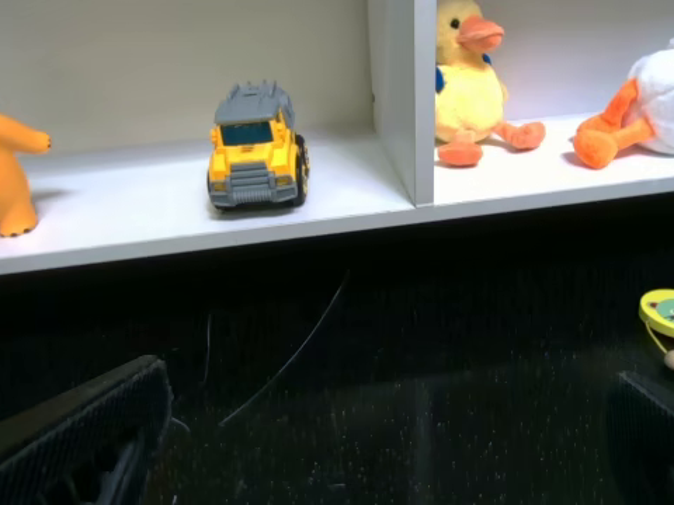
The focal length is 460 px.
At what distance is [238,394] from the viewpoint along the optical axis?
30.1 centimetres

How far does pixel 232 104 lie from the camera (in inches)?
12.26

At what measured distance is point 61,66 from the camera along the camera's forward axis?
41.6cm

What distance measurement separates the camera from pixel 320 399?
29.0 cm

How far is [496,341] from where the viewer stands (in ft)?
1.030

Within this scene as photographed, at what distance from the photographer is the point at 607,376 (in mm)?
277

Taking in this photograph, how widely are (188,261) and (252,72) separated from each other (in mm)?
189

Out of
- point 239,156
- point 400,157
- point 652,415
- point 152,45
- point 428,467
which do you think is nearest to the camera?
point 652,415

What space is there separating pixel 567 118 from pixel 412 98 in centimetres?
22.1

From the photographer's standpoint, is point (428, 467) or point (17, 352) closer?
point (428, 467)

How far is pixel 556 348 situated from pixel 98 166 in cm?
40.9

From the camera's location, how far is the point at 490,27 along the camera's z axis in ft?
1.078

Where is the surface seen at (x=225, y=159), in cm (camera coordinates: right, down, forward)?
(-7.2, -6.1, 30.1)

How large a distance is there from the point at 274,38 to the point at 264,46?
1.2 cm

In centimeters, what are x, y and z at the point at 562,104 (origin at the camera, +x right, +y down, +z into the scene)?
(21.3, -13.9, 41.5)

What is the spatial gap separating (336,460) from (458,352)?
112 mm

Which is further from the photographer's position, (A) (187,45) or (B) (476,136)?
(A) (187,45)

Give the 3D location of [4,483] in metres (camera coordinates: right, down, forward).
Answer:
(-0.043, 0.030, 0.062)

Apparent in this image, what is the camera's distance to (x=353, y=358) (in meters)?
0.317

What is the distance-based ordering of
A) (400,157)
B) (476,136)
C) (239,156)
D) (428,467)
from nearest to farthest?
(428,467), (239,156), (400,157), (476,136)

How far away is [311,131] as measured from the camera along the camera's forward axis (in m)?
0.453

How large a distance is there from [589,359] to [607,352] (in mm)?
15

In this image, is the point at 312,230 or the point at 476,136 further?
the point at 476,136
